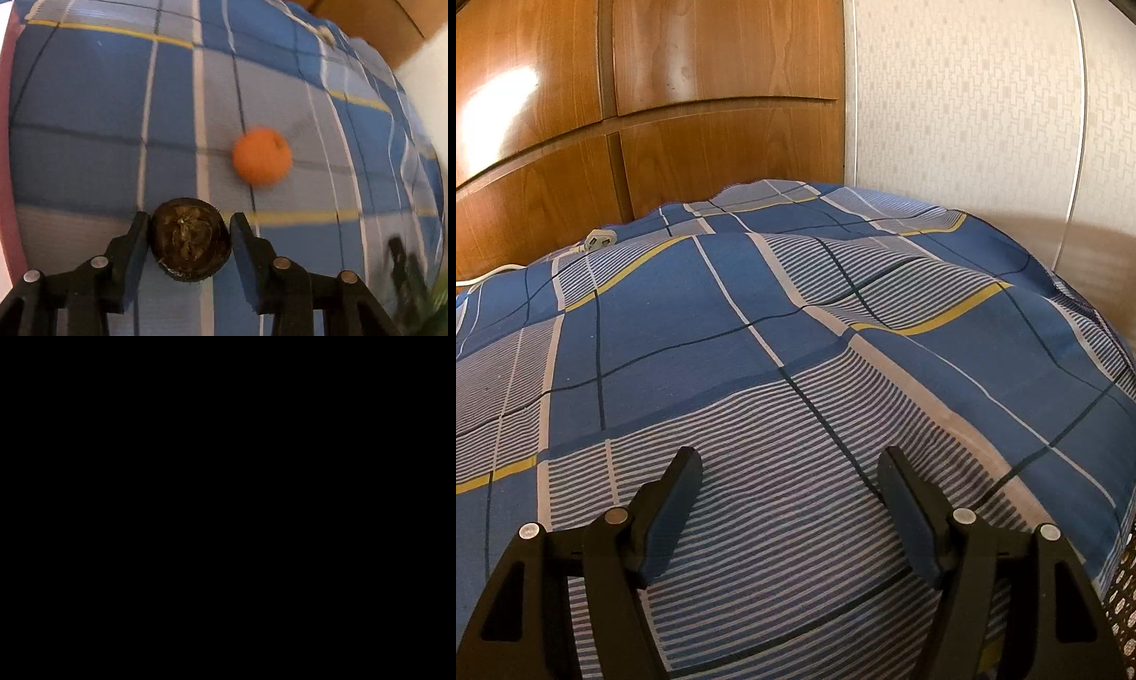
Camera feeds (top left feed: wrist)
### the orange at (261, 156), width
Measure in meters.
0.040 m

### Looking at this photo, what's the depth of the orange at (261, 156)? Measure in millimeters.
139 mm

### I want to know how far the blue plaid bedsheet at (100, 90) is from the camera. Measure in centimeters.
15.4 cm

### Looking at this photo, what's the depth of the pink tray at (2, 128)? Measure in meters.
0.104 m

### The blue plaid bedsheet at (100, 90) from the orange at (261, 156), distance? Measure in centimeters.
11.9 cm

